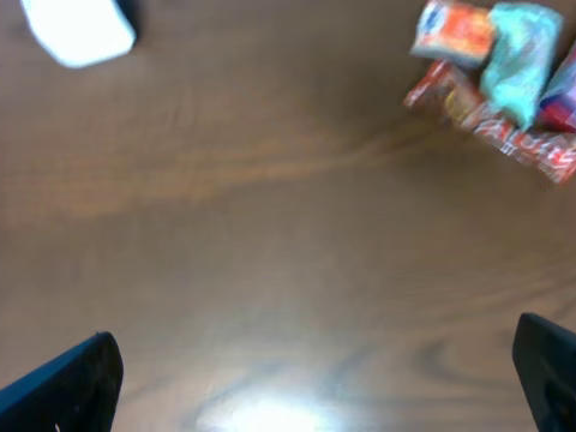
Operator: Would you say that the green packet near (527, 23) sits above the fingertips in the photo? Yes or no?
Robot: Yes.
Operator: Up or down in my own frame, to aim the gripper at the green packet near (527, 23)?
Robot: Shift up.
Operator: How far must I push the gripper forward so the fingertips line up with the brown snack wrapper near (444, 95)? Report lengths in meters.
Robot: 0.33 meters forward.
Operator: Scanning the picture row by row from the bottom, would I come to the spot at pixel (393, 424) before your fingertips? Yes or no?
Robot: Yes.
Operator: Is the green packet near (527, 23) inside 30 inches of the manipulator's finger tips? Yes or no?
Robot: Yes
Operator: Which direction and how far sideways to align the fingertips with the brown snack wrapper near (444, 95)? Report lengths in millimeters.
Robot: Maybe 134 millimeters right.
